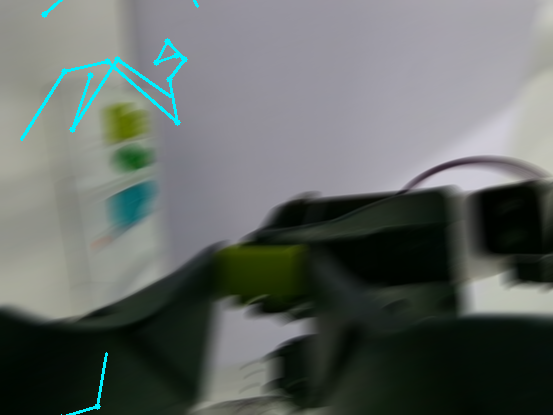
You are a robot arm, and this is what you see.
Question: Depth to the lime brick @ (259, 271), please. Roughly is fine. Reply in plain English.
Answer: Roughly 5 inches from the viewpoint.

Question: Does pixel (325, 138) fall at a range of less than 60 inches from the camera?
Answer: yes

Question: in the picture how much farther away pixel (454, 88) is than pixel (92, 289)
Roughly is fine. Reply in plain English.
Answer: Depth difference is 9 inches.

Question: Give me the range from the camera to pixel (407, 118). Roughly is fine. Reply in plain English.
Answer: Estimated at 30 inches.

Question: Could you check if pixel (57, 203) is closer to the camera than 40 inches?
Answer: yes

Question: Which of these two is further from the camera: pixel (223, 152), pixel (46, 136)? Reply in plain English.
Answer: Pixel (223, 152) is further.

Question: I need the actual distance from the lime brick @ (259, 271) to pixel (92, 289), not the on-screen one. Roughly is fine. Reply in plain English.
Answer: The distance is about 19 inches.

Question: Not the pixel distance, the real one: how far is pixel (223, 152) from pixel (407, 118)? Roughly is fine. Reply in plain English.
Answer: Estimated: 17 inches.

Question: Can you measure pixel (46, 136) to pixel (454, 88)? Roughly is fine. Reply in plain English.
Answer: Just about 31 inches.

